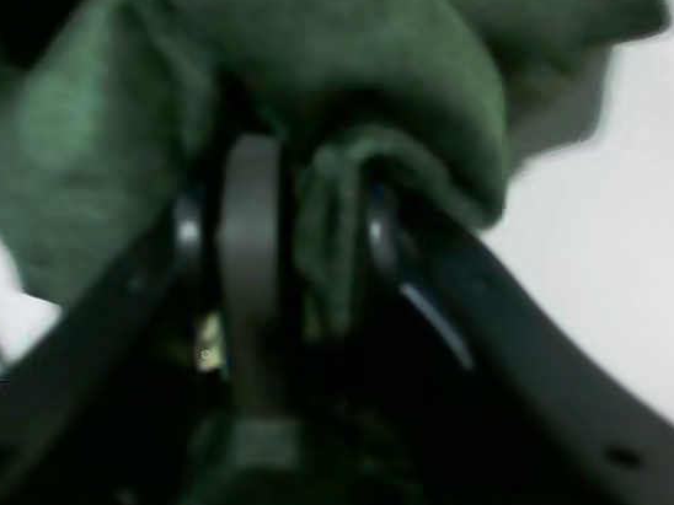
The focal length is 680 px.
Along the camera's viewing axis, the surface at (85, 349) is 72 mm out.
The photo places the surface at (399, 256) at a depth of 87 mm.
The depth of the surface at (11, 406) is 64 mm.
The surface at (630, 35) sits 167 mm from the camera.
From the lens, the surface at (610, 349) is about 163 mm away.
